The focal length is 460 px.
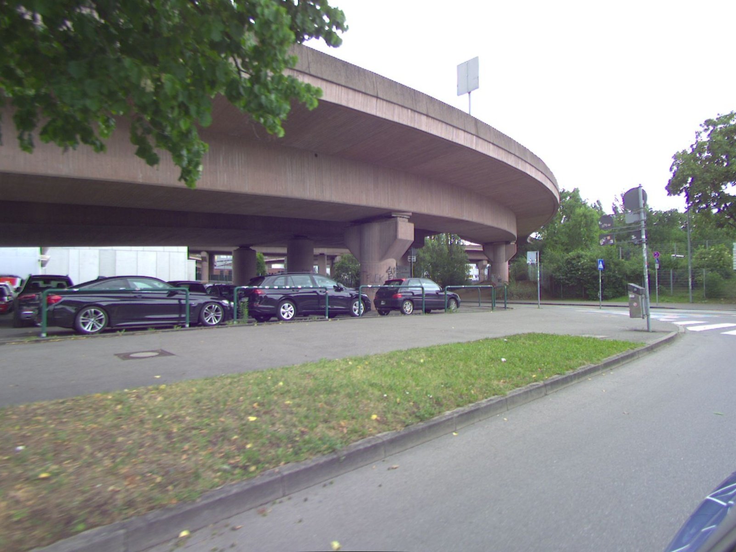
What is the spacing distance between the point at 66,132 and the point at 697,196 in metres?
36.1

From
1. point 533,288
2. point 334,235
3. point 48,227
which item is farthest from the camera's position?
point 533,288

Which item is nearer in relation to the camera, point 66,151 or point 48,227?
point 66,151

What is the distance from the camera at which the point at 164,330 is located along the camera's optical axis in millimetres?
10668

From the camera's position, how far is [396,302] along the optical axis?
16.6 meters

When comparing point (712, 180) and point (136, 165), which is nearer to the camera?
point (136, 165)

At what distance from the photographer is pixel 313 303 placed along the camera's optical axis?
1404cm

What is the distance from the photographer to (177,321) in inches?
453

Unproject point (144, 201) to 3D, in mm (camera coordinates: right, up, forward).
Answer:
(-8477, 2726, 17007)

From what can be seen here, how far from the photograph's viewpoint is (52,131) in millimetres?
4725

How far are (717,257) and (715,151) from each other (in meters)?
9.82

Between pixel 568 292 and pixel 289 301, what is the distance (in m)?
38.4

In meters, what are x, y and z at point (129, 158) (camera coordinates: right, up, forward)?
(-7.52, 3.56, 14.14)

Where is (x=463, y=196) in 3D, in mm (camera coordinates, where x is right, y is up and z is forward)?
(6063, 4905, 29234)

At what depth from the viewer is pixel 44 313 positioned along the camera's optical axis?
9490 mm

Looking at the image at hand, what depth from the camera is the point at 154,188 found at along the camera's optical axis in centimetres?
1529

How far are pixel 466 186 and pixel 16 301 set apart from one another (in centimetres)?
2419

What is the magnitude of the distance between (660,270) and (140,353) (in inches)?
1685

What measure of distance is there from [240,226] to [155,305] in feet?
60.6

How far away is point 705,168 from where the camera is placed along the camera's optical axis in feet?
103

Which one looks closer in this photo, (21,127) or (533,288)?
(21,127)

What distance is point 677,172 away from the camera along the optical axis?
30282mm

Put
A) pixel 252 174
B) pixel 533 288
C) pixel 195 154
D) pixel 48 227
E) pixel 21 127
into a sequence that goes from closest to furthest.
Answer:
pixel 195 154
pixel 21 127
pixel 252 174
pixel 48 227
pixel 533 288
